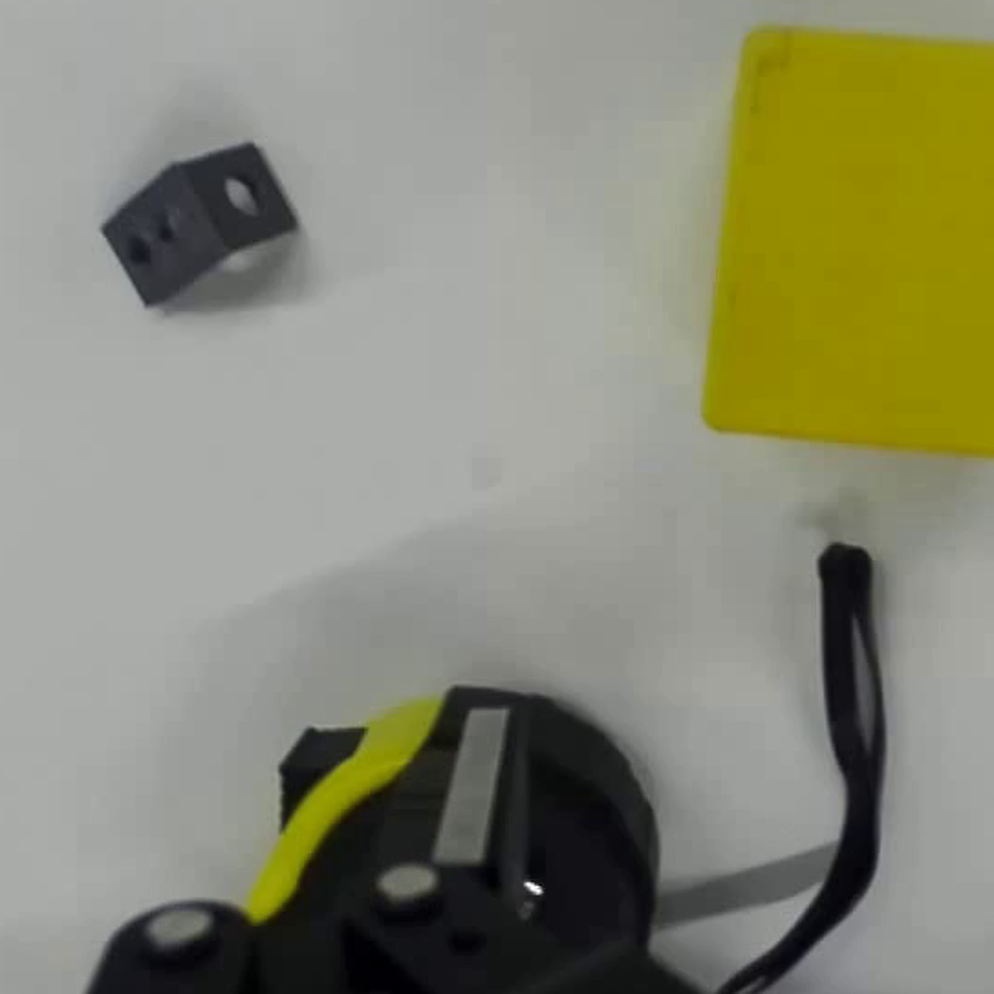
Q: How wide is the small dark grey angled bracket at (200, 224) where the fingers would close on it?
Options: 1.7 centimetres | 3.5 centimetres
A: 1.7 centimetres
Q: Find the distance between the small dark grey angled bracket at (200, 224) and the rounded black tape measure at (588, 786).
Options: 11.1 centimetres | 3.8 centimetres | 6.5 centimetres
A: 11.1 centimetres
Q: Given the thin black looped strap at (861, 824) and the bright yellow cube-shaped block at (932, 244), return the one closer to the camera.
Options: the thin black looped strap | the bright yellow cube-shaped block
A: the bright yellow cube-shaped block
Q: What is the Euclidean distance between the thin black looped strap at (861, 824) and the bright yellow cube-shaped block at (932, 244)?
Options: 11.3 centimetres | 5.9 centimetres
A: 11.3 centimetres
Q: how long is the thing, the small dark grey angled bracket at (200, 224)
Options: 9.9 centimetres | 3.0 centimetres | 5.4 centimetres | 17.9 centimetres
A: 3.0 centimetres
